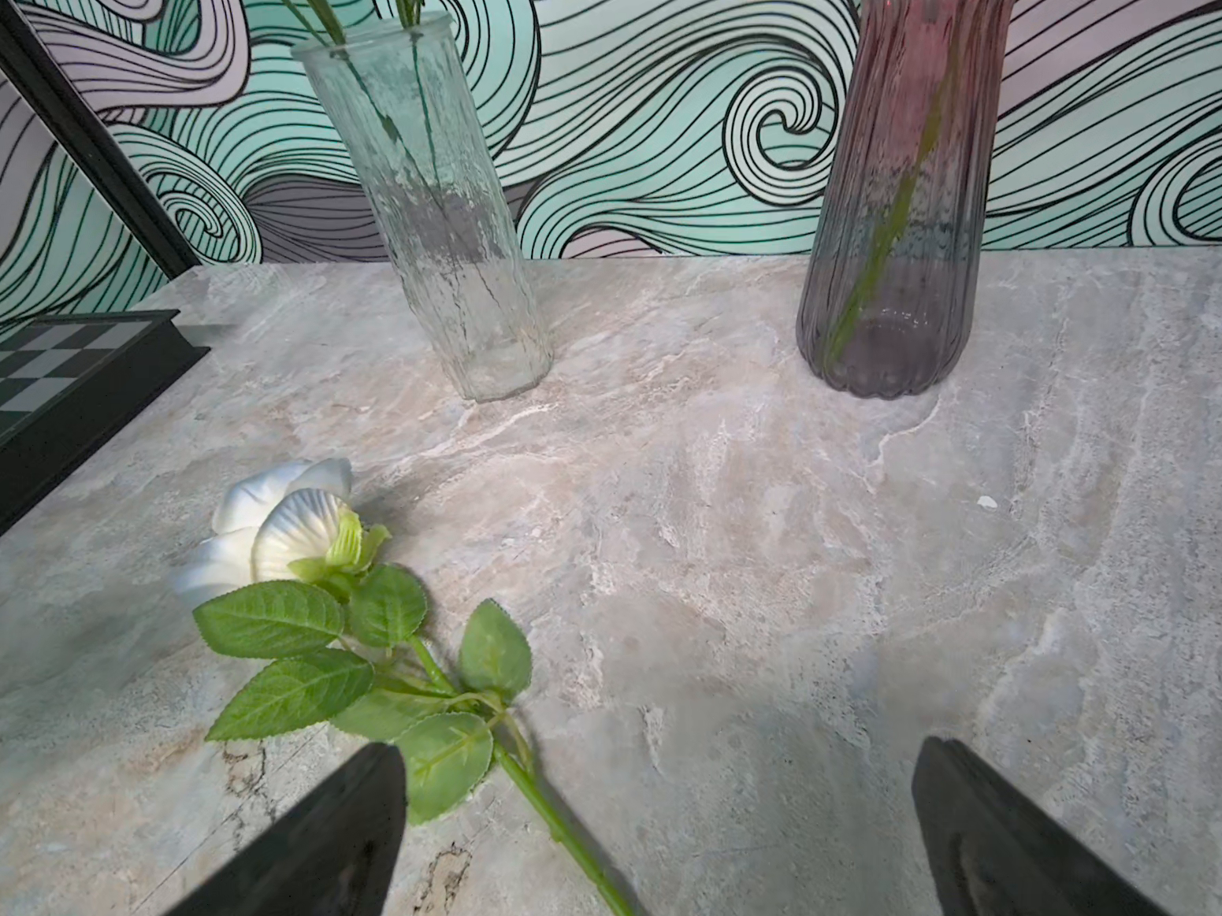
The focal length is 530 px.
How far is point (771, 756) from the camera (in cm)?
20.8
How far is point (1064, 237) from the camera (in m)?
0.44
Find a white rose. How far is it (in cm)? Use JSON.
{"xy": [280, 513], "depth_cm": 25.2}
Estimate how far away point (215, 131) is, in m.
0.56
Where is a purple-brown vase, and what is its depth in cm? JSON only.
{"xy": [889, 290], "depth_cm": 28.9}
